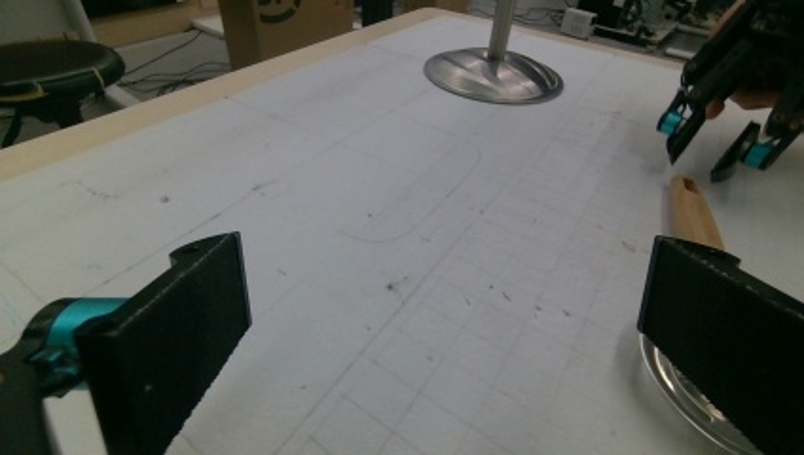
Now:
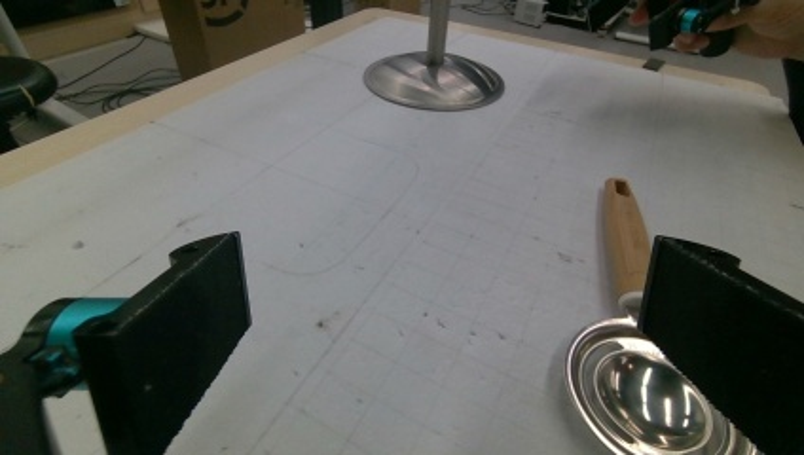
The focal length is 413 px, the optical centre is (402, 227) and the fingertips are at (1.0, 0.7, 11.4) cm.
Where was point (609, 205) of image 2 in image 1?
[678, 201]
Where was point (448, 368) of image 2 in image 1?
[515, 337]
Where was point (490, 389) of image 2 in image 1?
[557, 360]
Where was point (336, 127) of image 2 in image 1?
[399, 113]
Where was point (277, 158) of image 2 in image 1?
[344, 136]
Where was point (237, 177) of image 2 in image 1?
[307, 151]
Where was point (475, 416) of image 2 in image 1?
[542, 382]
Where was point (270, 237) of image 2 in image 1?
[339, 206]
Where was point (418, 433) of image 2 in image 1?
[487, 392]
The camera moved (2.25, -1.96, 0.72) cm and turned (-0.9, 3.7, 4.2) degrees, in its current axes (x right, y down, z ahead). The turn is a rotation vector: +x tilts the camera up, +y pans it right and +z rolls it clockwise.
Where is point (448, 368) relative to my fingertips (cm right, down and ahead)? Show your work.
In image 1: (515, 337)
Lens distortion: small
Corrected for the turn = (515, 337) rotated by (0.9, -3.7, -4.2) degrees = (494, 321)
Shift in y = 321 - 368 = -47 px
Pixels from centre = 321 - 227 = 94 px
Depth = (focal length * move down - pixels from centre * move ahead) / shift = (413 * (-1.96) - 94 * 0.72) / (-47) = (-809.48 - 67.68) / (-47) = -877.16 / (-47) = 18.7 cm
Right of the camera = (x - centre x) * depth / focal length = (448 - 402) * 18.7 / 413 = 2.1 cm
Down from the camera = (y - centre y) * depth / focal length = (368 - 227) * 18.7 / 413 = 6.4 cm
From the fingertips = (right, down, depth) - fingertips = (2.1, 6.4, 18.7) - (1.0, 0.7, 11.4) = (1.1, 5.7, 7.3) cm
Between the fingers? no
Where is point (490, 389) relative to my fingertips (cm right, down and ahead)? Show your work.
In image 1: (557, 360)
Lens distortion: small
Corrected for the turn = (557, 360) rotated by (0.9, -3.7, -4.2) degrees = (535, 340)
Shift in y = 340 - 389 = -49 px
Pixels from centre = 340 - 227 = 113 px
Depth = (focal length * move down - pixels from centre * move ahead) / shift = (413 * (-1.96) - 113 * 0.72) / (-49) = (-809.48 - 81.36) / (-49) = -890.84 / (-49) = 18.2 cm
Right of the camera = (x - centre x) * depth / focal length = (490 - 402) * 18.2 / 413 = 3.9 cm
Down from the camera = (y - centre y) * depth / focal length = (389 - 227) * 18.2 / 413 = 7.1 cm
From the fingertips = (right, down, depth) - fingertips = (3.9, 7.1, 18.2) - (1.0, 0.7, 11.4) = (2.9, 6.4, 6.8) cm
Between the fingers? no
